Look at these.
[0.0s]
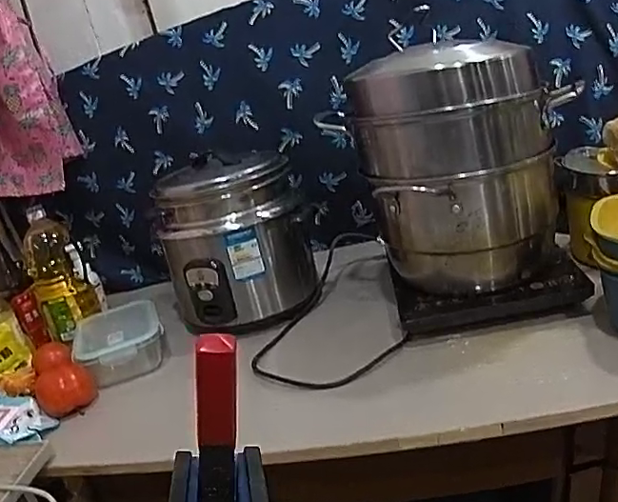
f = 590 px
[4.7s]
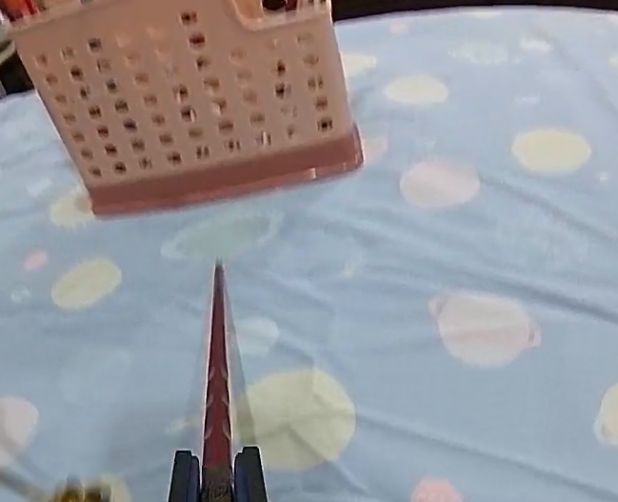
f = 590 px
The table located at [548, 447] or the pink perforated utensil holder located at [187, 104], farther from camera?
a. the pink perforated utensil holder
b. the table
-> a
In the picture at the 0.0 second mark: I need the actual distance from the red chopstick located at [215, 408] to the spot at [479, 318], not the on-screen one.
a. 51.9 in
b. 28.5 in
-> b
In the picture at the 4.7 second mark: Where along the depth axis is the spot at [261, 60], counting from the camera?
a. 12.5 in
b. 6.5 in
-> a
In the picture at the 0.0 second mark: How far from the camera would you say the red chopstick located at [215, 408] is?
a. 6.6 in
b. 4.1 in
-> b
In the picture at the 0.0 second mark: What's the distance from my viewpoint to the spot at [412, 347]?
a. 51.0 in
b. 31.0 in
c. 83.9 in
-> b
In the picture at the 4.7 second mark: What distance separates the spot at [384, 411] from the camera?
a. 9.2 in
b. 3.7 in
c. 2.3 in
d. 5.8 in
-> a
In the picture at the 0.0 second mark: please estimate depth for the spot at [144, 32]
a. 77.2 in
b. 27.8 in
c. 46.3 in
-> c
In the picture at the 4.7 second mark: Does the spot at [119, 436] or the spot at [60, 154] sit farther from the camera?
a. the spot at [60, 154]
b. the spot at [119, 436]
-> a
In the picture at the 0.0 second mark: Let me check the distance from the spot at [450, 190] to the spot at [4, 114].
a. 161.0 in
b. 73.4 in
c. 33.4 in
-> c
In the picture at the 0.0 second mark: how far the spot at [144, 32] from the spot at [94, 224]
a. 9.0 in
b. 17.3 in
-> b
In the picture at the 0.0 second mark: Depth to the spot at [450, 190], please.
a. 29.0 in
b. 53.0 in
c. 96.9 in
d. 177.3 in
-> a
